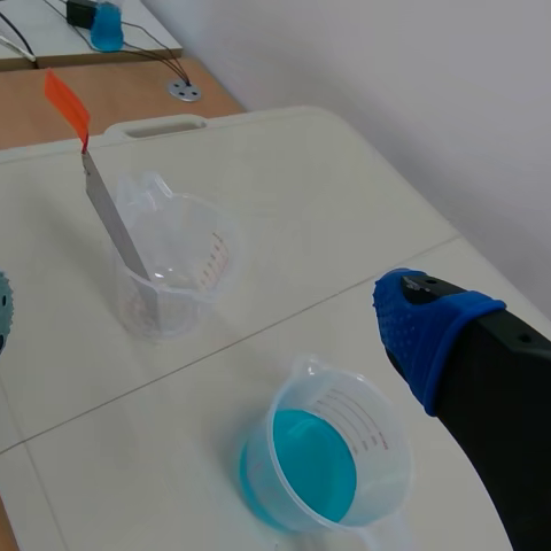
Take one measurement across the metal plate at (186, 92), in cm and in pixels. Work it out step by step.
Actual span: about 7.5 cm
Edges: (167, 85), (201, 96)
Span in pixels = sqrt((201 - 167)^2 + (96 - 85)^2) = 36 px
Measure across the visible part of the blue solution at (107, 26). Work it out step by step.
Actual span: about 5.9 cm
Edges: (92, 26), (121, 26)
Span in pixels = 121 - 92 = 29 px
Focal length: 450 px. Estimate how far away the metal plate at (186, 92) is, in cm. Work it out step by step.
Distance = focal length * actual span / span in pixels = 450 * 7.5 / 36 = 93.8 cm
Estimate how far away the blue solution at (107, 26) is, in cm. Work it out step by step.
Distance = focal length * actual span / span in pixels = 450 * 5.9 / 29 = 91.6 cm
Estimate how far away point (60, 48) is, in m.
0.902
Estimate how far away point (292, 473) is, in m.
0.309
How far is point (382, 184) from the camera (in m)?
0.578
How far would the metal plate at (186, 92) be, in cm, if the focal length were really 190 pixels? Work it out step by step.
Distance = focal length * actual span / span in pixels = 190 * 7.5 / 36 = 39.6 cm
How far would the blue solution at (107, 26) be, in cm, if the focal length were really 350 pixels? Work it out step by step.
Distance = focal length * actual span / span in pixels = 350 * 5.9 / 29 = 71.2 cm
